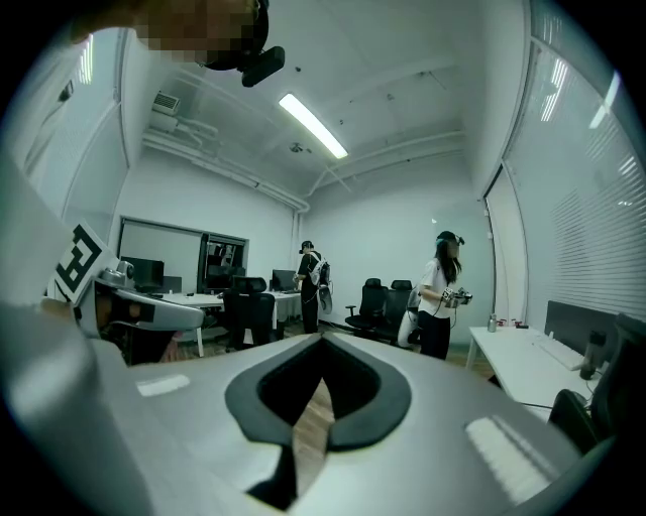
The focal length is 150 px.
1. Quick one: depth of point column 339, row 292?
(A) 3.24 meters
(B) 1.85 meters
(A) 3.24 meters
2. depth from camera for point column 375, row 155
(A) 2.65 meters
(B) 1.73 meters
(A) 2.65 meters
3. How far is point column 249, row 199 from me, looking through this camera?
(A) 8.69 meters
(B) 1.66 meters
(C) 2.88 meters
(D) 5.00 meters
(C) 2.88 meters
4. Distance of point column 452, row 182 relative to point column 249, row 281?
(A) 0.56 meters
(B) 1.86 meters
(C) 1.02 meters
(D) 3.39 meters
(D) 3.39 meters
